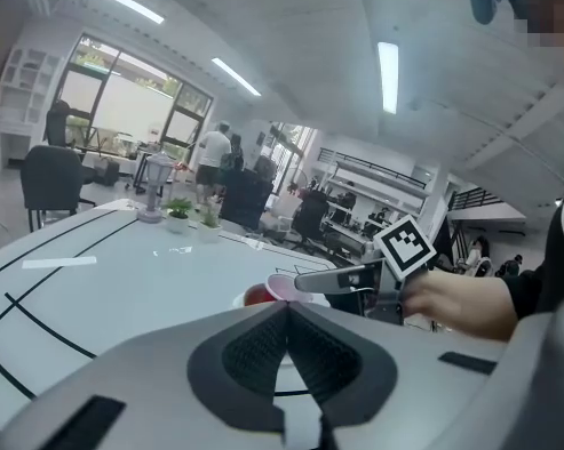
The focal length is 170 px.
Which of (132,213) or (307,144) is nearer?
(132,213)

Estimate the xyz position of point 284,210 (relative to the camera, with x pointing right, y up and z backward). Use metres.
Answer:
(0.035, 0.220, -2.654)

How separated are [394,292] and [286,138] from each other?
4727 millimetres

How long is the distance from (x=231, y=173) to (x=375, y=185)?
292.8 centimetres

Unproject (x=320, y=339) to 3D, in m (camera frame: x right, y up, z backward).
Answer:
(0.019, -0.057, -0.076)

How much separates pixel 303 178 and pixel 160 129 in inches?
146.18

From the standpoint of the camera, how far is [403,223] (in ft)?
0.665

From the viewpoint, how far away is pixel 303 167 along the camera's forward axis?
169.75 inches

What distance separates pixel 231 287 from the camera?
1.070 feet

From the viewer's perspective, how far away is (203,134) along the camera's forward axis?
403.6 centimetres

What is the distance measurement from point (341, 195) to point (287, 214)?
1457mm

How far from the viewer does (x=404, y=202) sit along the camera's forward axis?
3.082 m

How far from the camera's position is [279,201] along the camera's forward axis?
2.739 meters

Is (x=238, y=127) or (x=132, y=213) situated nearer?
(x=132, y=213)

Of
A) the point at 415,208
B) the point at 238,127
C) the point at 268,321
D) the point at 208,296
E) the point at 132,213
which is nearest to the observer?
the point at 268,321

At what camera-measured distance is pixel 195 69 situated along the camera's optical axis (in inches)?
113.82

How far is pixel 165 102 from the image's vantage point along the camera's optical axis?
3.011m

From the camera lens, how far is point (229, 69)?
2221 millimetres

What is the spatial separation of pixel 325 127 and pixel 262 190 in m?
2.943

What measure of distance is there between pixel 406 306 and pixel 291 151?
4590 millimetres

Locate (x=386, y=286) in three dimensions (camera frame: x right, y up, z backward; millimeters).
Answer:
(125, -75, -185)

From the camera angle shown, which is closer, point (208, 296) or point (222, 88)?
point (208, 296)

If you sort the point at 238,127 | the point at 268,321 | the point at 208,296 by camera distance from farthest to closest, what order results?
the point at 238,127
the point at 208,296
the point at 268,321
